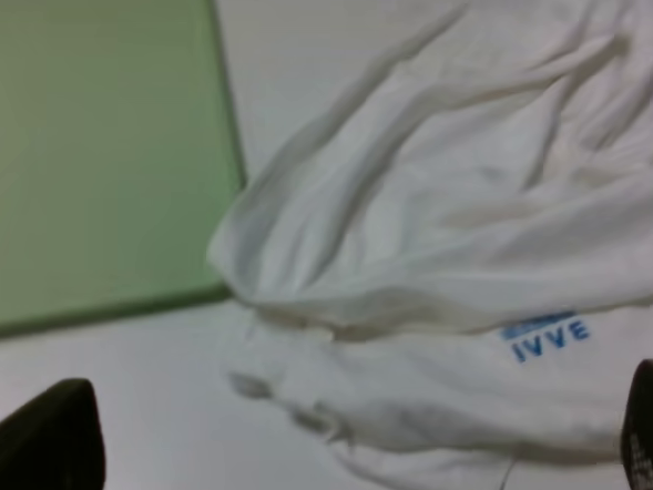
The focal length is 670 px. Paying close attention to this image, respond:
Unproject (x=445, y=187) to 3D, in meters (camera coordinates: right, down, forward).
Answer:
(0.077, -0.037, 0.436)

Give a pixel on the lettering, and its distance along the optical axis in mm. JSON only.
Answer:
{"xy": [547, 338], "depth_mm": 380}

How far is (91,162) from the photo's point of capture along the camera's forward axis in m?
0.439

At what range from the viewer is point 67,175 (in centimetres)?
43.1

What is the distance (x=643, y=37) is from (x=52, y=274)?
0.471 m

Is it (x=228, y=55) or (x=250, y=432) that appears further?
(x=228, y=55)

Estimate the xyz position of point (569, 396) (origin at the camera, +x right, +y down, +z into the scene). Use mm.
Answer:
(131, 82, 366)

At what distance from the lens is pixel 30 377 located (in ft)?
1.184

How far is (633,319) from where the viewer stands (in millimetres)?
394

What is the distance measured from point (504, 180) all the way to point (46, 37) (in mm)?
343

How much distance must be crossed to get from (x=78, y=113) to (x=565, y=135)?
1.093ft

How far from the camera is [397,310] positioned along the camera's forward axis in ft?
1.287

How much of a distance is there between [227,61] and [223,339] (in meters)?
0.222

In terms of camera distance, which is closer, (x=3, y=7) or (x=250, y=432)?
(x=250, y=432)

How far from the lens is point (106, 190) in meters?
0.428

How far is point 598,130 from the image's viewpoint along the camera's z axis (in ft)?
1.558

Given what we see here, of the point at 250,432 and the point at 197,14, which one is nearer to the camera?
the point at 250,432

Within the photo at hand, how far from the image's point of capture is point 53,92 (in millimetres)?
469
